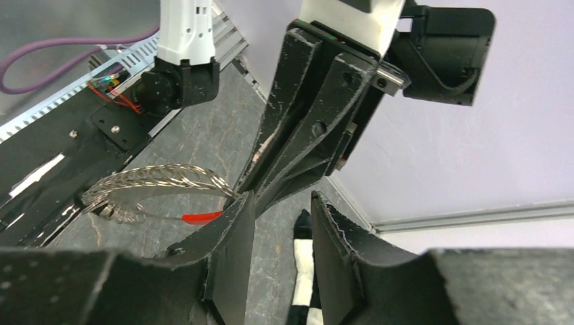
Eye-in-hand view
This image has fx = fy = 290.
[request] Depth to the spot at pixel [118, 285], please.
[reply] ~0.034 m
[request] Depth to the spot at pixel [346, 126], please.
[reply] ~0.191 m
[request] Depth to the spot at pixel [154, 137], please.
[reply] ~0.488 m
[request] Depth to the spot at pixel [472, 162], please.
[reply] ~0.707 m
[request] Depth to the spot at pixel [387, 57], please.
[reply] ~0.227 m
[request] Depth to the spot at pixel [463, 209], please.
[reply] ~0.823 m
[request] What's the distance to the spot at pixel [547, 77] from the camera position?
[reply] ~0.530 m
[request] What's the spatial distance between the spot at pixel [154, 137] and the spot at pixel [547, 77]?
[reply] ~0.708 m
